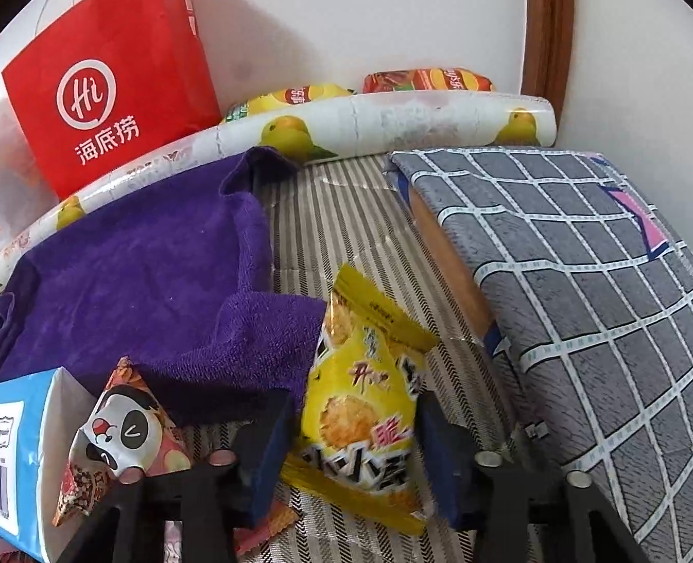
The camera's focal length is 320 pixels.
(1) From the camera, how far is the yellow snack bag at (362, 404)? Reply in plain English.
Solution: The yellow snack bag at (362, 404) lies at roughly 88 millimeters from the camera.
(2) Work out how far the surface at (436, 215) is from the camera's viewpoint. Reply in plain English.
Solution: The depth of the surface at (436, 215) is 164 millimeters.
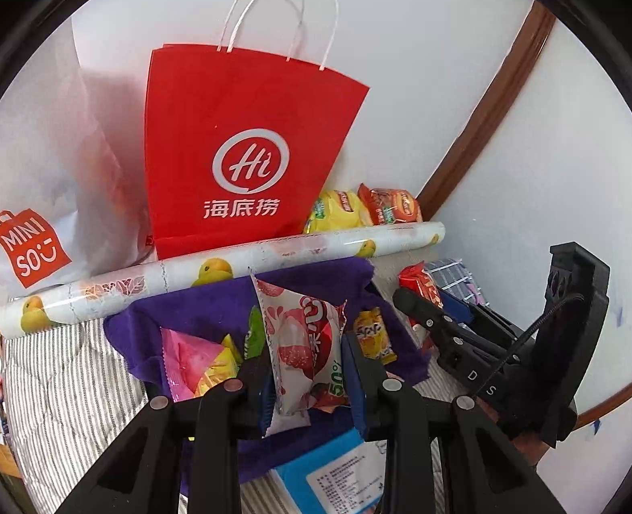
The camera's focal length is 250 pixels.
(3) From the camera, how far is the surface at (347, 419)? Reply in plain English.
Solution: The surface at (347, 419) lies at roughly 226 millimeters from the camera.
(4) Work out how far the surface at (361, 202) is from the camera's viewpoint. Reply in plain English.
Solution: The depth of the surface at (361, 202) is 543 millimeters.
